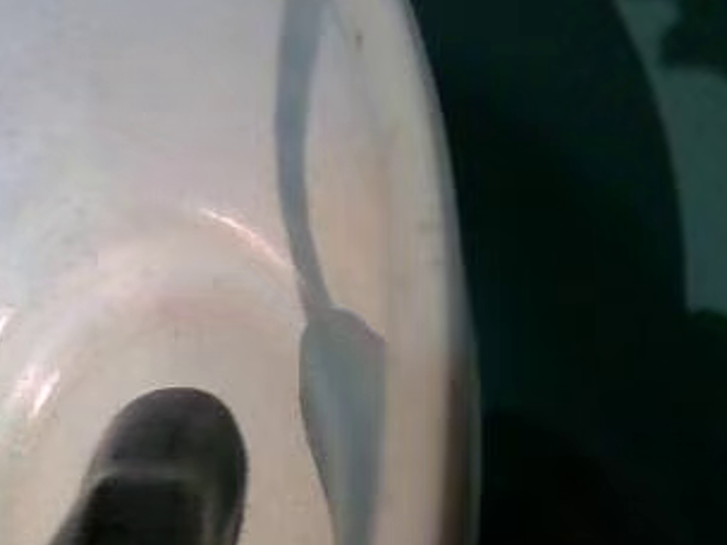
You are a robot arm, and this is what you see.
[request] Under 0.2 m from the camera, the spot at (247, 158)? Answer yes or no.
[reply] Yes.
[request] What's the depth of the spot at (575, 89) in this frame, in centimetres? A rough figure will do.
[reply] 11 cm.
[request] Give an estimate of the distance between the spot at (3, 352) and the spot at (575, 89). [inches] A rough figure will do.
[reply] 4 in.
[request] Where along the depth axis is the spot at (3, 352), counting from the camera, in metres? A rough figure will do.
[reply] 0.17 m.
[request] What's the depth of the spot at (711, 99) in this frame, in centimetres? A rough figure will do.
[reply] 11 cm.
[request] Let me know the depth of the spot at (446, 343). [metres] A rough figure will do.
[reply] 0.07 m.
